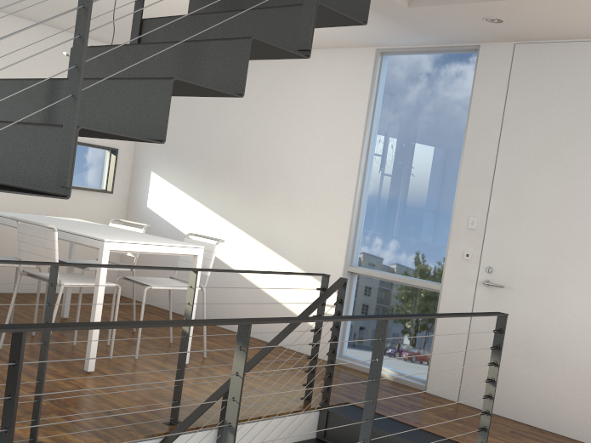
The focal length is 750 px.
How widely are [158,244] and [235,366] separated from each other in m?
2.22

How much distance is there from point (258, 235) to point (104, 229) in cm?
138

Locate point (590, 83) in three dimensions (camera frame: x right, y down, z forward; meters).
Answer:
(1.63, -0.76, 4.18)

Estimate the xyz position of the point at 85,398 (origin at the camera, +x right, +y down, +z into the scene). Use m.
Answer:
(-1.00, 0.84, 3.58)

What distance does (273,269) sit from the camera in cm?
568

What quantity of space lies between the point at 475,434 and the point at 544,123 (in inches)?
71.0

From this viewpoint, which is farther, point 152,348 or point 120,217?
point 120,217

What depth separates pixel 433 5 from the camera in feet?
13.2

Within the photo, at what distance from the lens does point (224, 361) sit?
478cm

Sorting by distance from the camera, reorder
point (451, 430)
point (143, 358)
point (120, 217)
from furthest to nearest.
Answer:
point (120, 217) → point (143, 358) → point (451, 430)

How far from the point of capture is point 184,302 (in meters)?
6.33

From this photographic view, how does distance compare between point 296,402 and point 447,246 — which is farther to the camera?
point 447,246

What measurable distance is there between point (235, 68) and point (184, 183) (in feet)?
14.4

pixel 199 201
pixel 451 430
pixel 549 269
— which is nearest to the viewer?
pixel 451 430

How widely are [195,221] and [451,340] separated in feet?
8.45

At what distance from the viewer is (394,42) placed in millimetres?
4979

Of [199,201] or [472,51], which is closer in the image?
[472,51]

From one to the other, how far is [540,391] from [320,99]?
2553 millimetres

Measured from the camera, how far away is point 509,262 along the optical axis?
4411mm

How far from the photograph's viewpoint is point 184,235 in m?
6.40

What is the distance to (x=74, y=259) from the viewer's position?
5.33 metres

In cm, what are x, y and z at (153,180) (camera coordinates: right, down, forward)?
(-126, -36, 673)

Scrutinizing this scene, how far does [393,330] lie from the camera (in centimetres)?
503
